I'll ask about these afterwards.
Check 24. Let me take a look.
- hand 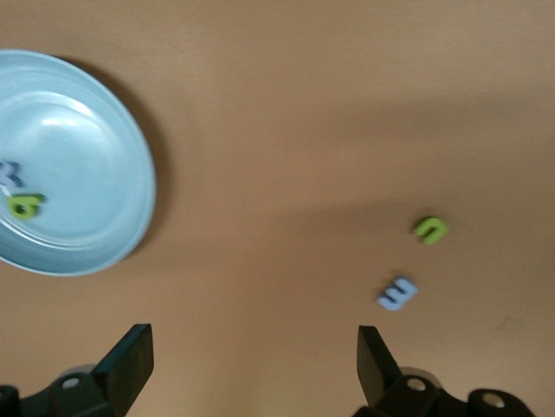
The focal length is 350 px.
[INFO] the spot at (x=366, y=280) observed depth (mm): 364
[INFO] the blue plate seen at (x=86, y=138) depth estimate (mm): 313
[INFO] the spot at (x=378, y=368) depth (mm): 116
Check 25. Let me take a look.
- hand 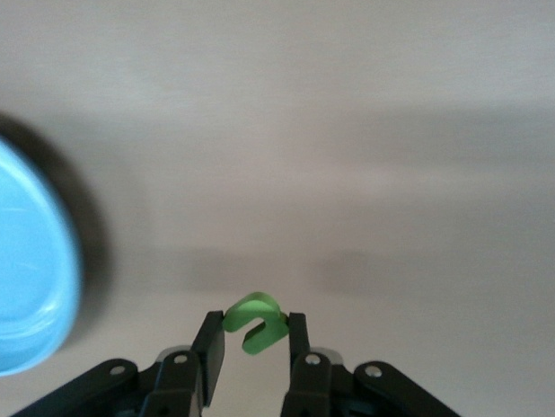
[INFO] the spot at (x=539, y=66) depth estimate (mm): 186
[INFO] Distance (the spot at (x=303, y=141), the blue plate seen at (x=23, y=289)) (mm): 232
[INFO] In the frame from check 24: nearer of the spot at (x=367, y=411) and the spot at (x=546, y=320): spot at (x=367, y=411)
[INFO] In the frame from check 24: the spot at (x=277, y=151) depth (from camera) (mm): 322
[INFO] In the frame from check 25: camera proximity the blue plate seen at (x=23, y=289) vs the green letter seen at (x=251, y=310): green letter
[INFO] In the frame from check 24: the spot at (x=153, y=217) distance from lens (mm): 341
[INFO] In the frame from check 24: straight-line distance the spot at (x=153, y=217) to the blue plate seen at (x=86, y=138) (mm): 92
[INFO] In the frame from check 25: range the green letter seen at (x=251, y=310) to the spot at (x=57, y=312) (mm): 181
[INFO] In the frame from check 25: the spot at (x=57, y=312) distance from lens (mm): 247
